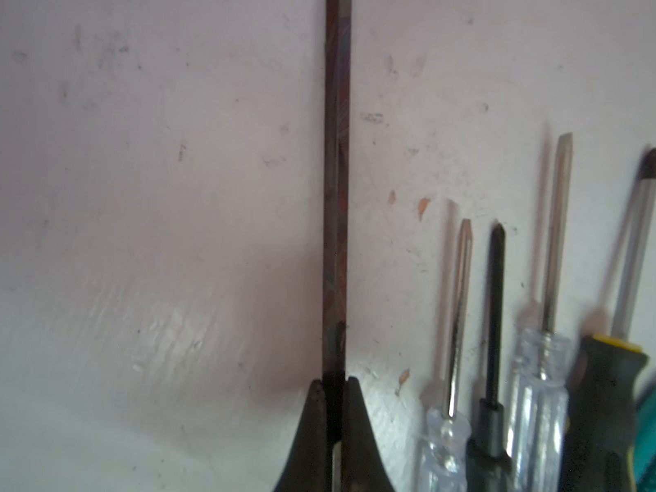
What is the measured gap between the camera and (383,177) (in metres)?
0.10

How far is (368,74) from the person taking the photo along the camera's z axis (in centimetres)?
9.3

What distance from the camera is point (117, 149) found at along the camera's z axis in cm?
8.5

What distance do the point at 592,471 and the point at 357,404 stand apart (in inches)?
4.00

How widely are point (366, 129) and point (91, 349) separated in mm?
115

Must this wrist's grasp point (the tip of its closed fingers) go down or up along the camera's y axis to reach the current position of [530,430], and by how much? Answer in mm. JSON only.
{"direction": "down", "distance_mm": 18}

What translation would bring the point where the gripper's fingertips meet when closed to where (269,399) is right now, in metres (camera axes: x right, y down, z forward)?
(-0.020, 0.003, 0.007)

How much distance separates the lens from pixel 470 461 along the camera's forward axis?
109 mm

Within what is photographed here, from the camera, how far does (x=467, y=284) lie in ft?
0.36

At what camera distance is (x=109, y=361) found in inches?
3.62

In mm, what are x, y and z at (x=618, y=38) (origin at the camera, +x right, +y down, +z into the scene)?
(114, -76, 107)

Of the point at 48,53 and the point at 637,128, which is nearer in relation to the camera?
the point at 48,53

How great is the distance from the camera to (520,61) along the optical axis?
0.10 m

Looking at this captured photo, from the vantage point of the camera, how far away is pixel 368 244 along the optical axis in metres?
0.10

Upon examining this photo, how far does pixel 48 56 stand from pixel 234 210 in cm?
6.6

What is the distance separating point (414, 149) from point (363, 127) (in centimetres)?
2.0

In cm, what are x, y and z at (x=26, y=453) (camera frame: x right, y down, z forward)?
(-10.0, 6.4, 9.1)

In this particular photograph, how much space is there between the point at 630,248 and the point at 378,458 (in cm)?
13.8

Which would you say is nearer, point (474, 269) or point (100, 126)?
point (100, 126)

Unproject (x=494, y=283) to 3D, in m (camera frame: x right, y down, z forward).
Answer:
(0.065, 0.014, 0.107)

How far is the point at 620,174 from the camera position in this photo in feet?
0.37

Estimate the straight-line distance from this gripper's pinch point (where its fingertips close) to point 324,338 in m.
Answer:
0.02

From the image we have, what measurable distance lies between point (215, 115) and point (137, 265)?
0.171 feet

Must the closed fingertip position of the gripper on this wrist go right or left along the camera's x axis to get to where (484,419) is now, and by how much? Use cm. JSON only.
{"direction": "right", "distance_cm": 6.2}

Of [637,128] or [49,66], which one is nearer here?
[49,66]
